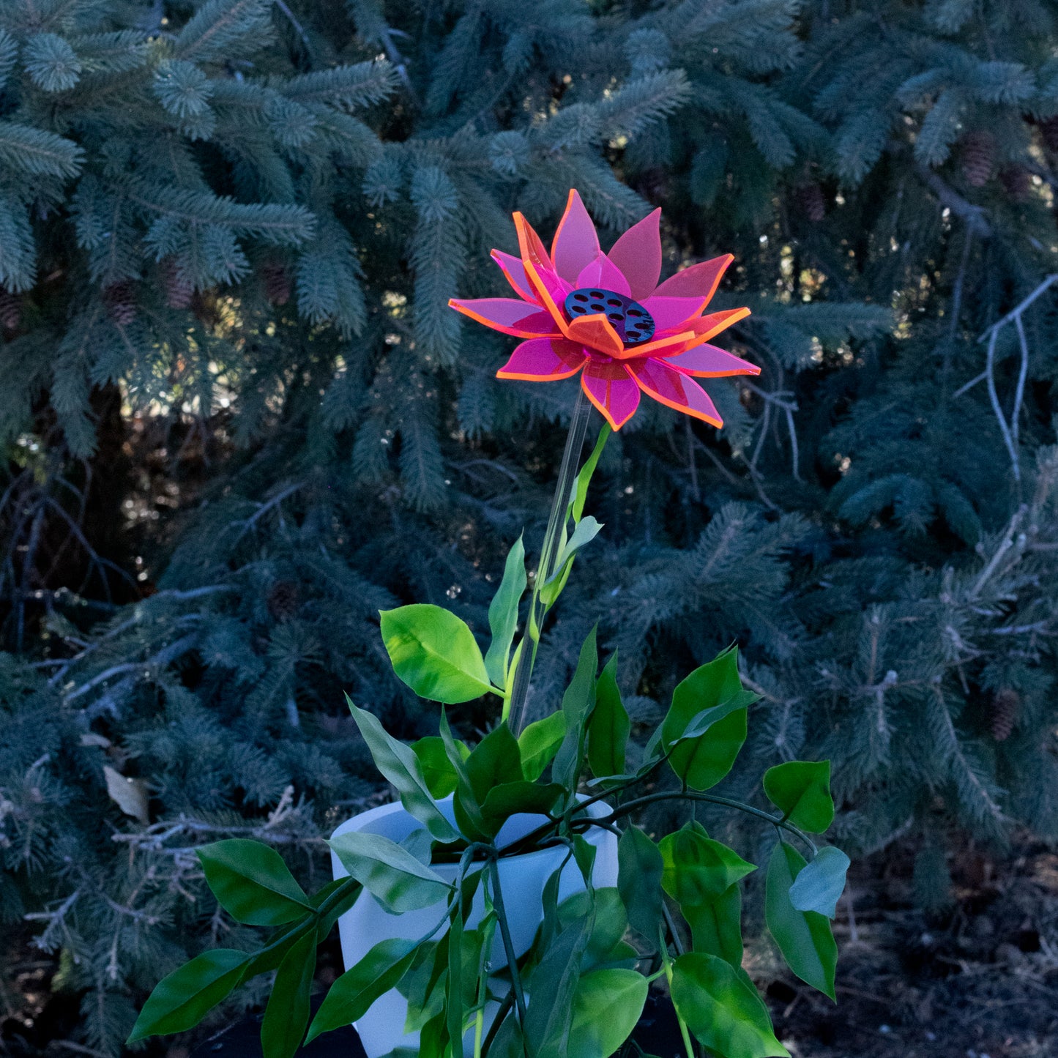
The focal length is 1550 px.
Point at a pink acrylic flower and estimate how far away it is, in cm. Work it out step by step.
Position in the image: (611, 318)
Edges: (493, 258), (760, 373)
Apparent size = sqrt((760 - 493)^2 + (373 - 258)^2) = 291 px
Physical size: about 12.2 cm
Depth = focal length * physical size / apparent size = 1550 * 12.2 / 291 = 65.0 cm
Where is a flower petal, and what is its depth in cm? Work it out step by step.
Position in the image: (507, 315)
Edges: (449, 302), (558, 328)
Apparent size = sqrt((558 - 449)^2 + (328 - 302)^2) = 112 px
Physical size: about 4.7 cm
Depth = focal length * physical size / apparent size = 1550 * 4.7 / 112 = 65.0 cm
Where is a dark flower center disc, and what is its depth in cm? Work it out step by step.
Position in the image: (613, 311)
Edges: (570, 293), (653, 330)
Apparent size = sqrt((653 - 570)^2 + (330 - 293)^2) = 91 px
Physical size: about 3.8 cm
Depth = focal length * physical size / apparent size = 1550 * 3.8 / 91 = 64.7 cm
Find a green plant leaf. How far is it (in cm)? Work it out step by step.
Position in the image: (577, 715)
Edges: (564, 785), (594, 629)
Apparent size = sqrt((594 - 564)^2 + (785 - 629)^2) = 159 px
Physical size: about 6.6 cm
Depth = focal length * physical size / apparent size = 1550 * 6.6 / 159 = 64.3 cm
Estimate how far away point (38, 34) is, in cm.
92.1
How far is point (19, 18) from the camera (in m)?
0.942
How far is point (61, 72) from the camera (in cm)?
90.3
